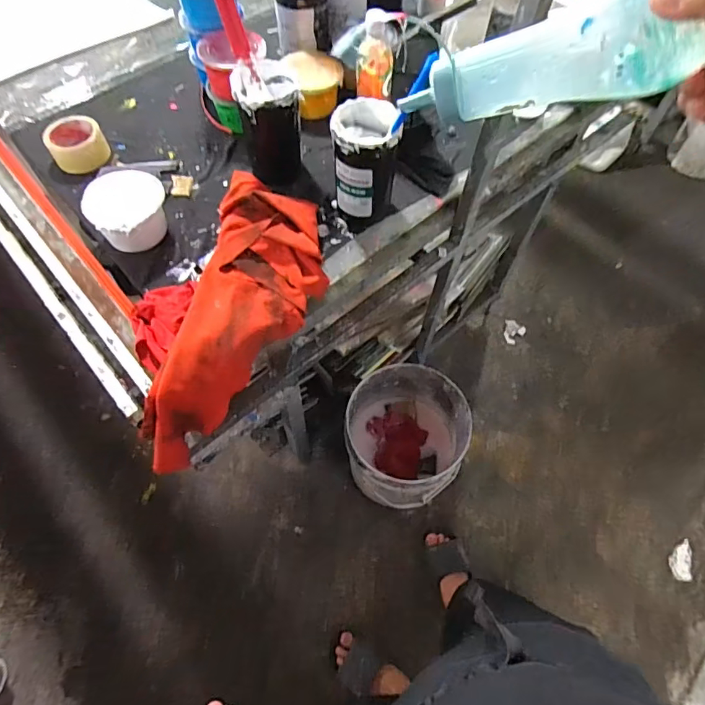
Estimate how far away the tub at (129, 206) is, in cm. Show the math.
Edge pixels: (81, 212), (165, 212)
Real span: about 13.8 cm
Span in pixels = 165 - 81 = 84 px
Focal length: about 480 px
Distance from the camera = focal length * real span / span in pixels = 480 * 13.8 / 84 = 78.9 cm
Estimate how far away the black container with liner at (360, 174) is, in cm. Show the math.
Edge pixels: (352, 98), (364, 230)
Real span: about 21.5 cm
Span in pixels = sqrt((364 - 352)^2 + (230 - 98)^2) = 133 px
Distance from the camera = focal length * real span / span in pixels = 480 * 21.5 / 133 = 77.6 cm
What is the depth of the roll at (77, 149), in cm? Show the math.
Edge pixels: (63, 117), (92, 173)
Real span: about 12.2 cm
Span in pixels = sqrt((92 - 63)^2 + (173 - 117)^2) = 63 px
Distance from the camera = focal length * real span / span in pixels = 480 * 12.2 / 63 = 93.0 cm
